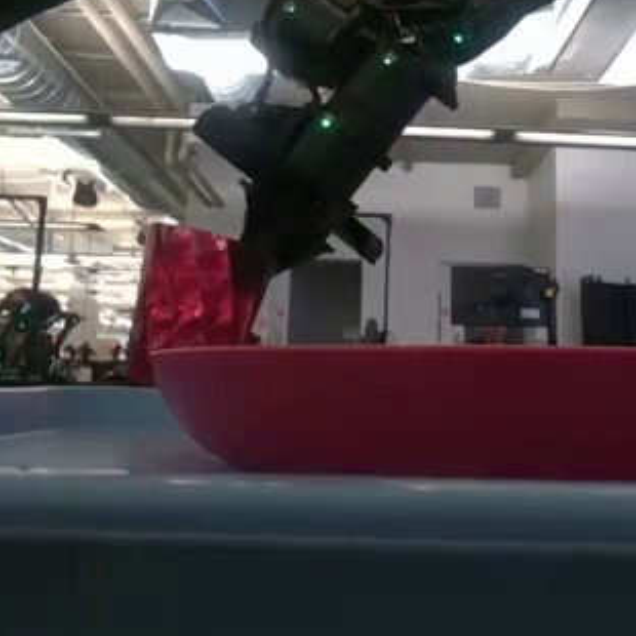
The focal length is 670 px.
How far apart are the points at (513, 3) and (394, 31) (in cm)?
9.1
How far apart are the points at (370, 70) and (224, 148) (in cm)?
12.3
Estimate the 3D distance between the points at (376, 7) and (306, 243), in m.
0.17
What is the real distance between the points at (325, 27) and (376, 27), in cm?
3.9
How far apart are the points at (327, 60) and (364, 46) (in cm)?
3.5
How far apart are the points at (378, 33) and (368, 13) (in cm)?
2.7
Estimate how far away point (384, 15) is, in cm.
46.7
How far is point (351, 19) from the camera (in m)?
0.48
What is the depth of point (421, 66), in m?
0.46
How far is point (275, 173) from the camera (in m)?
0.42
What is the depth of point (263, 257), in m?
0.48
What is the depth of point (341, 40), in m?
0.48
